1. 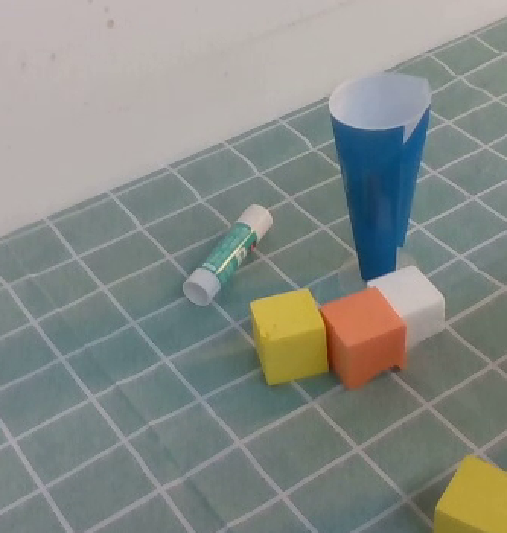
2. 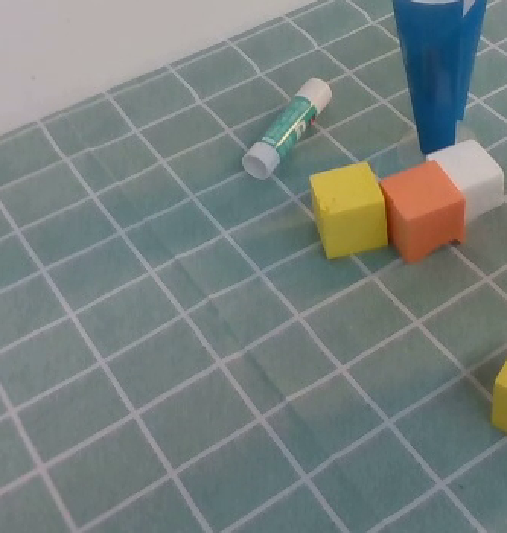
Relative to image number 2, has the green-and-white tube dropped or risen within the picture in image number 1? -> dropped
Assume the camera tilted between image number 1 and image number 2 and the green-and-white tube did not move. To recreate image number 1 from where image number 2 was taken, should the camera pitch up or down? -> up
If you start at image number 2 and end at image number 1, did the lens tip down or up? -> up
